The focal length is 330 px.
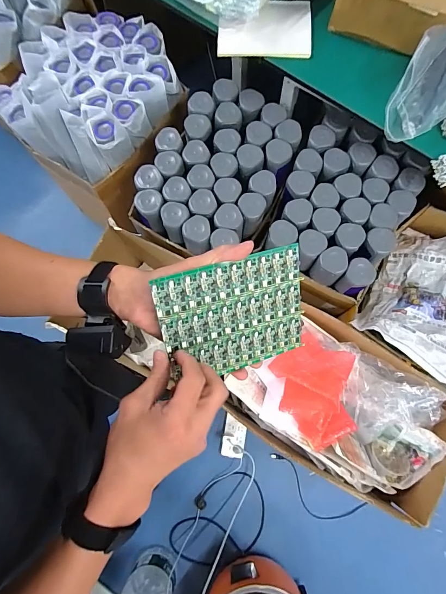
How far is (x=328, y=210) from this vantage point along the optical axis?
0.978m

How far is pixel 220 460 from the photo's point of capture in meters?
1.388

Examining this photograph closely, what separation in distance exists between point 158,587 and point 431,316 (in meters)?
1.432

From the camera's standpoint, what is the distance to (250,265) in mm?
357

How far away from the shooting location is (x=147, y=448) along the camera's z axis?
28.5cm

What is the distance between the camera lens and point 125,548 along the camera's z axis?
137.6cm

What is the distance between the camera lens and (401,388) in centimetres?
96.3

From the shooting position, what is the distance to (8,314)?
403 mm

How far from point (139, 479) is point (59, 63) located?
131.5 centimetres

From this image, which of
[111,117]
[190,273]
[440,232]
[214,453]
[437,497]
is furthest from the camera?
[214,453]

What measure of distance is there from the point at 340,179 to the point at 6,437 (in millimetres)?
1023

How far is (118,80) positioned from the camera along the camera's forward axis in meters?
1.098

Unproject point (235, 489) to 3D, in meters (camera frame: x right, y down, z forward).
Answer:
(0.052, 0.810, 1.352)

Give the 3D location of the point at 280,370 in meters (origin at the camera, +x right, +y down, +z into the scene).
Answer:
(0.175, 0.222, 0.979)

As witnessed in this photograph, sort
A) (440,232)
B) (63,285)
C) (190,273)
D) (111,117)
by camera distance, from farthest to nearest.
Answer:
(440,232) → (111,117) → (63,285) → (190,273)

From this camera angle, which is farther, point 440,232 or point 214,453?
point 214,453

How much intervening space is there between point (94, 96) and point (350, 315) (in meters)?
1.096

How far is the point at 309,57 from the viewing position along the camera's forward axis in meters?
0.967

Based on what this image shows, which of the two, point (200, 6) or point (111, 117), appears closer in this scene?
point (200, 6)

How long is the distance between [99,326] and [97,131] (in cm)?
92.3

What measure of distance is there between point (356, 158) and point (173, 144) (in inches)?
22.29

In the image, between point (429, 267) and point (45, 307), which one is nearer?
point (45, 307)

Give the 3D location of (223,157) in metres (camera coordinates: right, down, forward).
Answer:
(0.002, -0.426, 1.026)
